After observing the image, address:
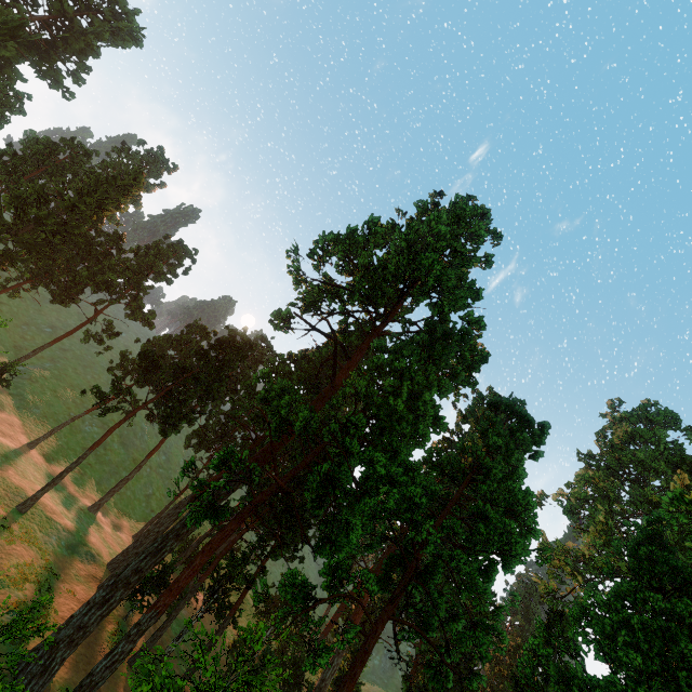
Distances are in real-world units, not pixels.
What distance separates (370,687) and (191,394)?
74.3 metres

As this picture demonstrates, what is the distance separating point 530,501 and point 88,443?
5859cm

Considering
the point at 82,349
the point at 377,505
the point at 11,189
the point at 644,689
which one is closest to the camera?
the point at 644,689

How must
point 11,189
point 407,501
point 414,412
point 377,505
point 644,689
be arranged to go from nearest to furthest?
point 644,689, point 407,501, point 377,505, point 414,412, point 11,189

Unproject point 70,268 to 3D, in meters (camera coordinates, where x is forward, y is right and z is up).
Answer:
(44.69, -35.54, 9.98)

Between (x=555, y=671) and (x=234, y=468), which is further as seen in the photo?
(x=234, y=468)

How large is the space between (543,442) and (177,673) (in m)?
34.5

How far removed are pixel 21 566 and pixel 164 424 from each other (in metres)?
15.1

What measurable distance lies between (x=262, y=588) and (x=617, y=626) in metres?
14.6

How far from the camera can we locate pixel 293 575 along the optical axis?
15.7 meters

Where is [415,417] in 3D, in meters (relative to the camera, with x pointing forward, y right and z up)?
(21.80, 4.39, -4.53)

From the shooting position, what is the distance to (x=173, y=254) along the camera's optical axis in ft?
173

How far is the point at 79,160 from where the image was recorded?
5259 centimetres

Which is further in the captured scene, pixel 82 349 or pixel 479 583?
pixel 82 349

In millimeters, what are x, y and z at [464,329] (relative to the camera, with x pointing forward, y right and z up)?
(24547, 8400, 1189)

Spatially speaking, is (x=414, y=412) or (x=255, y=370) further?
(x=255, y=370)

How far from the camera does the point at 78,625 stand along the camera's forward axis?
60.5 ft

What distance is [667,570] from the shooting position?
14.5 metres

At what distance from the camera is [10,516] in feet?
86.5

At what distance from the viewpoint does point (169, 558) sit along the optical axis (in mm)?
48031

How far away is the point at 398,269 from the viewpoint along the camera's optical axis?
29.1m

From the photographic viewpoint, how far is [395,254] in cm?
2895

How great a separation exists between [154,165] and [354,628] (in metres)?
74.2
